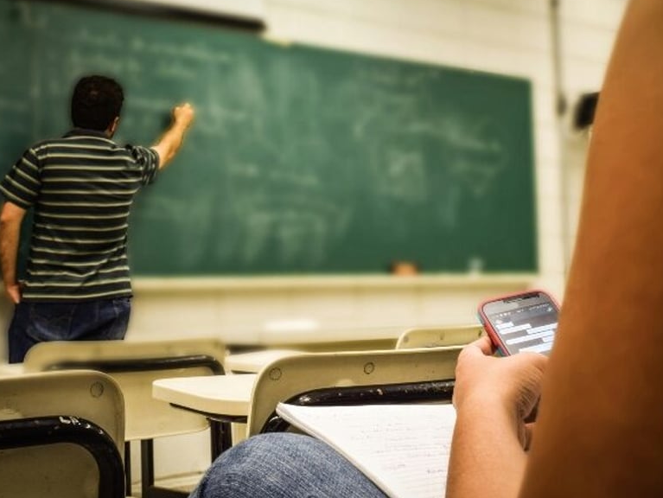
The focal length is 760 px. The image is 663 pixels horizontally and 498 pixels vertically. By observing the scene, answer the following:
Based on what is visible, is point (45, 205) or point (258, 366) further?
point (45, 205)

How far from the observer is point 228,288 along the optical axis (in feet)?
12.3

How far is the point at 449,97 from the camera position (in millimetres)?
4501

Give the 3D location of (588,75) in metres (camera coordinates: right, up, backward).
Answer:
(1.71, 1.16, -5.06)

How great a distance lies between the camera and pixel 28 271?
3094 millimetres

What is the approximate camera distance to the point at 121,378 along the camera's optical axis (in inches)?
82.0

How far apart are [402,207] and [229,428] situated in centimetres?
234

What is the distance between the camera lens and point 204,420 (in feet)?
7.61

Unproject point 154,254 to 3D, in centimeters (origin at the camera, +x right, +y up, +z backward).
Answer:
(-82, -3, -354)

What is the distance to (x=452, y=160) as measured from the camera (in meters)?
4.50

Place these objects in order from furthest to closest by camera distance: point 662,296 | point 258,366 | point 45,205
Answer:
point 45,205, point 258,366, point 662,296

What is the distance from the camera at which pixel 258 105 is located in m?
3.86

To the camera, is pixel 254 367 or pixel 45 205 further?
pixel 45 205

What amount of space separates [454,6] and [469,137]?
811 mm

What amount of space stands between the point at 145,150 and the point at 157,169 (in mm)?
120

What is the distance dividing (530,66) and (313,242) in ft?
6.51

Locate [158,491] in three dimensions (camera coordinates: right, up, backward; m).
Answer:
(-0.65, -0.91, -2.88)

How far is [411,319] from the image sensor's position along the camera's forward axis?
171 inches

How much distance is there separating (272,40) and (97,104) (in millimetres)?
1141

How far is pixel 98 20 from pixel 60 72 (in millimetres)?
307

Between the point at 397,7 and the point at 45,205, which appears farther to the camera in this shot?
the point at 397,7

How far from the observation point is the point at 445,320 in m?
4.45

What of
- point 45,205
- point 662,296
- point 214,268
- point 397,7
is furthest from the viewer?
point 397,7
